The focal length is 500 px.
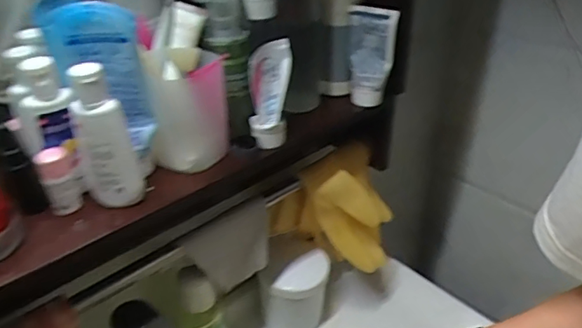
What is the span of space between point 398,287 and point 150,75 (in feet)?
1.654

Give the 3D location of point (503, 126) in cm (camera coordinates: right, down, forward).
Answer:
(40.2, -7.2, 94.2)

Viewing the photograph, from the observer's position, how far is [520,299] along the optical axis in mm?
1059

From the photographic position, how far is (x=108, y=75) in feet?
1.339

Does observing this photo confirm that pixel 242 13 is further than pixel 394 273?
No

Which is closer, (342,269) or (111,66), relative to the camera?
(111,66)

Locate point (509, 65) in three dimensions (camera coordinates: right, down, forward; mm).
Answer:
(388, -174, 883)

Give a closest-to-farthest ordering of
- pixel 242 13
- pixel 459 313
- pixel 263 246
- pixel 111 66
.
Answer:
pixel 111 66
pixel 242 13
pixel 263 246
pixel 459 313

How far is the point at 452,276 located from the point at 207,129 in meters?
0.766

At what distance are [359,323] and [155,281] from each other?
32.3cm

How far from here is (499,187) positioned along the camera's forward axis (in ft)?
3.280

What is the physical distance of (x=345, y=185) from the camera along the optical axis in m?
0.614

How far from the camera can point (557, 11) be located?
872 mm

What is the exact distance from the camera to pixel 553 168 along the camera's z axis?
1.006 meters

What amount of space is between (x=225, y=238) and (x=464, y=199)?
0.627 m

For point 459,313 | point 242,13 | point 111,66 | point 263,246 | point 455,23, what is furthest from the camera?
point 455,23

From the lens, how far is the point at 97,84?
0.374 meters

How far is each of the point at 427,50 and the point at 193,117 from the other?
19.74 inches

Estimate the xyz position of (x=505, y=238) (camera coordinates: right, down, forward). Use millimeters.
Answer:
(447, 154, 1037)

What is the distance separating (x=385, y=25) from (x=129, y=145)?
0.933ft

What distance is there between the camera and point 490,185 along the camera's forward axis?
0.995 metres

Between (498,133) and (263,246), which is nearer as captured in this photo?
(263,246)

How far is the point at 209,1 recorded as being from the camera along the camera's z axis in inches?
17.72
